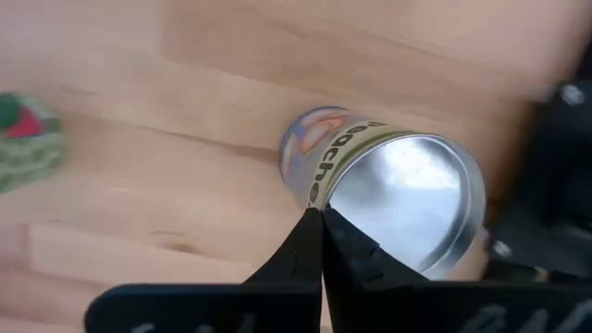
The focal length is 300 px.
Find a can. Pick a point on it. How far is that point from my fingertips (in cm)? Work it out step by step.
Where the fingertips would meet: at (322, 219), depth: about 10.9 cm
Can: at (395, 176), depth: about 13.2 cm
Forward = object depth - fingertip depth = 13.2 - 10.9 = 2.3 cm
Right of the fingertips: about 3.4 cm
Down from the fingertips: about -1.5 cm
Straight-line distance = sqrt(forward^2 + right^2 + down^2) = sqrt(2.3^2 + 3.4^2 + (-1.5)^2) = 4.4 cm
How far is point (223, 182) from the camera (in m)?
0.222
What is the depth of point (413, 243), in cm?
14.0
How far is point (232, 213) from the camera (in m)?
0.228
